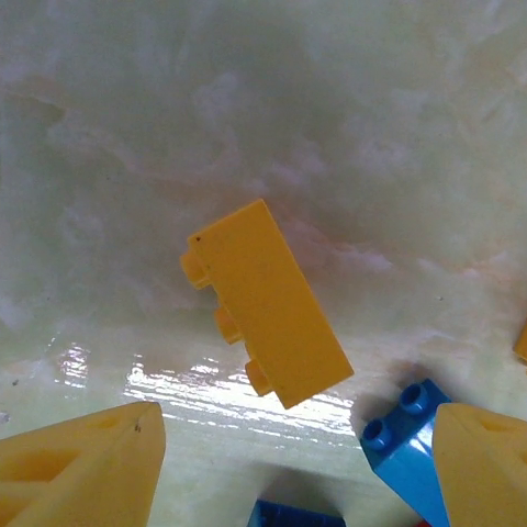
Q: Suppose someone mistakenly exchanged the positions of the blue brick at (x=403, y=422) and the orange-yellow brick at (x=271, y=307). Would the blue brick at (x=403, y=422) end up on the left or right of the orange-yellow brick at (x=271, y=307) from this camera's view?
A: left
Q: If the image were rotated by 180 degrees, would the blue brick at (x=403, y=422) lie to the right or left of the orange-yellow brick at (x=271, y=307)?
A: left
